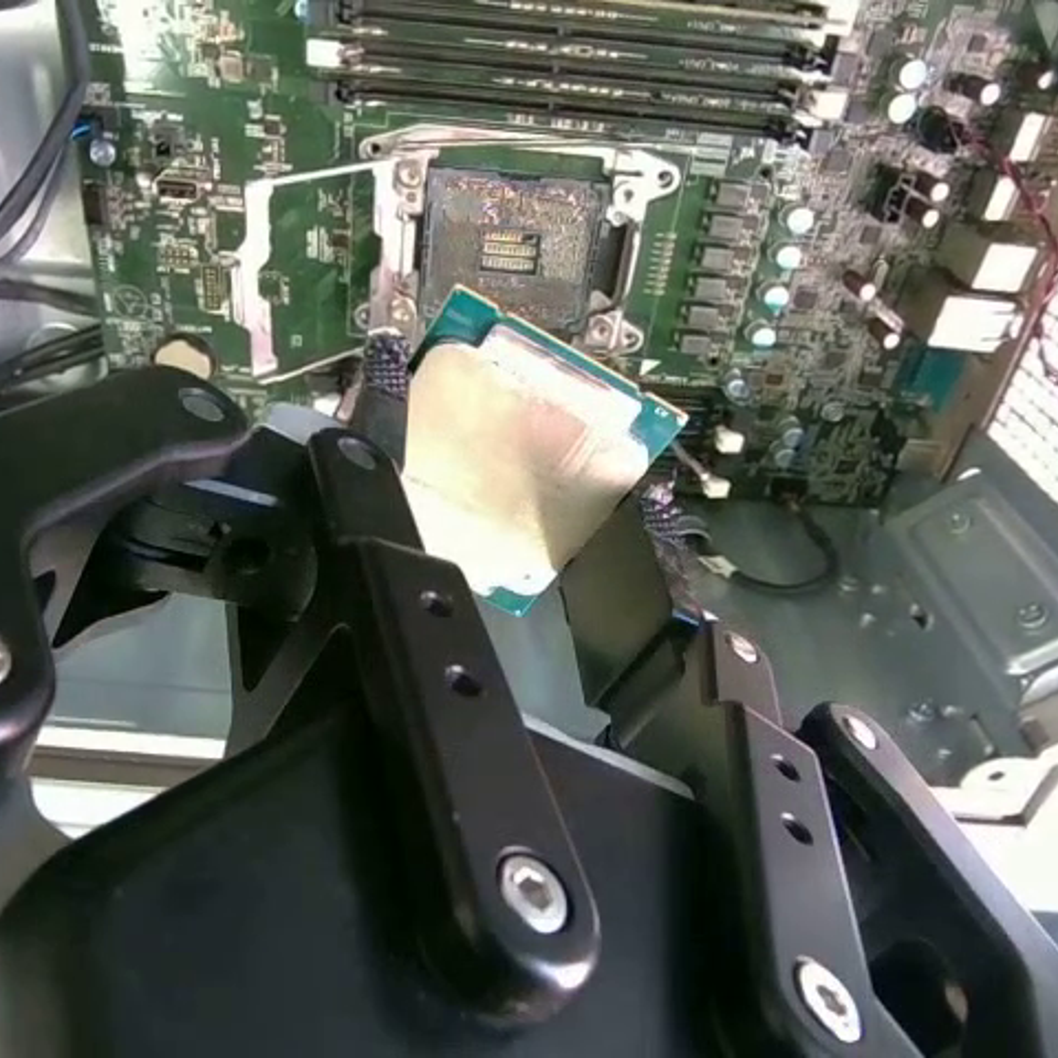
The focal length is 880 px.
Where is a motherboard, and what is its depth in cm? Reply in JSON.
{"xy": [739, 199], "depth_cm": 27.8}
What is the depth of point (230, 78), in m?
0.27
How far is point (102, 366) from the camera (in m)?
0.34
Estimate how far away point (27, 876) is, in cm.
6.0
